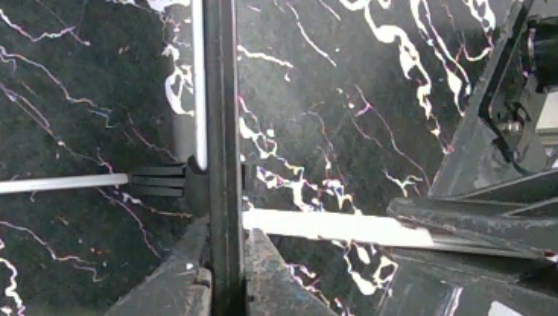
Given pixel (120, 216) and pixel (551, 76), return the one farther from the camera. pixel (551, 76)
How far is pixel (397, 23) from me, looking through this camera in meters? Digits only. 0.460
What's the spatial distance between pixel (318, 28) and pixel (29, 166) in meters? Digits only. 0.202
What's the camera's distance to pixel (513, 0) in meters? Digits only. 0.578
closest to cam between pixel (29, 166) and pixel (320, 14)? pixel (29, 166)
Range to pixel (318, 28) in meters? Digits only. 0.404
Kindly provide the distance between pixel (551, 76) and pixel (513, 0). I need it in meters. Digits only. 0.073
